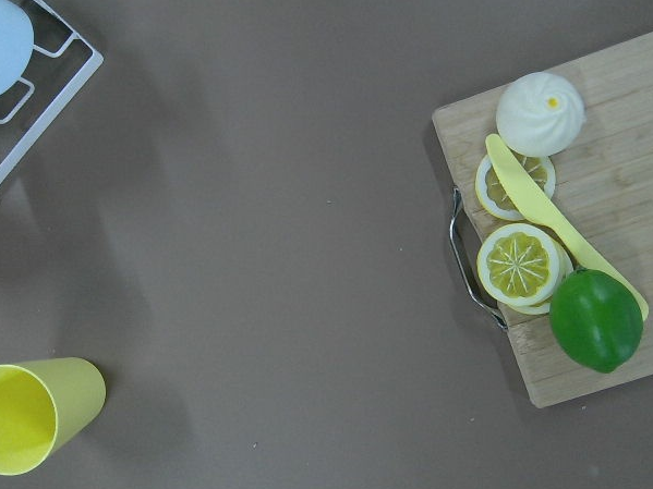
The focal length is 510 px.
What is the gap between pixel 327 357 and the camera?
405mm

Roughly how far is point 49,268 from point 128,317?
0.268ft

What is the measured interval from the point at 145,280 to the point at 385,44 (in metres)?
0.276

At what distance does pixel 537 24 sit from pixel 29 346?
49.4cm

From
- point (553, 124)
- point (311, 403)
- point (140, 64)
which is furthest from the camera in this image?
point (140, 64)

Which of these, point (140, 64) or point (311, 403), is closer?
point (311, 403)

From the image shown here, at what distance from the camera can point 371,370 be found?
401 mm

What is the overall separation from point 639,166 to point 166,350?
0.394 meters

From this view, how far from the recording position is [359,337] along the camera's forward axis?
0.403 metres

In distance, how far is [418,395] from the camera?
397 millimetres

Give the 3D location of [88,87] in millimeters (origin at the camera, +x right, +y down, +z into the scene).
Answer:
(-203, -134, 436)

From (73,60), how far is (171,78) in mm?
88

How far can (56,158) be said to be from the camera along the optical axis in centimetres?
43.6

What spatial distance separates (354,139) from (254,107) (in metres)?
0.088

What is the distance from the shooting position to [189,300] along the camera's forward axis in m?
0.418

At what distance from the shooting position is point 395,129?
0.408 meters

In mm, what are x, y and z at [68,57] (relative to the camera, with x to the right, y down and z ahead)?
(-221, -161, 436)

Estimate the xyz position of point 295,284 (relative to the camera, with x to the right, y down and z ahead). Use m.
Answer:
(-0.025, 0.033, 0.410)

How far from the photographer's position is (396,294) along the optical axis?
1.319 ft

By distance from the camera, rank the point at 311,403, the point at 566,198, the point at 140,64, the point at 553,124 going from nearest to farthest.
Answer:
1. the point at 553,124
2. the point at 566,198
3. the point at 311,403
4. the point at 140,64

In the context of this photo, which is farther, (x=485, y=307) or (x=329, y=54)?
(x=329, y=54)

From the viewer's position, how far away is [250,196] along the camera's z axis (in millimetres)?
417

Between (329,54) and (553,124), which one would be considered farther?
(329,54)
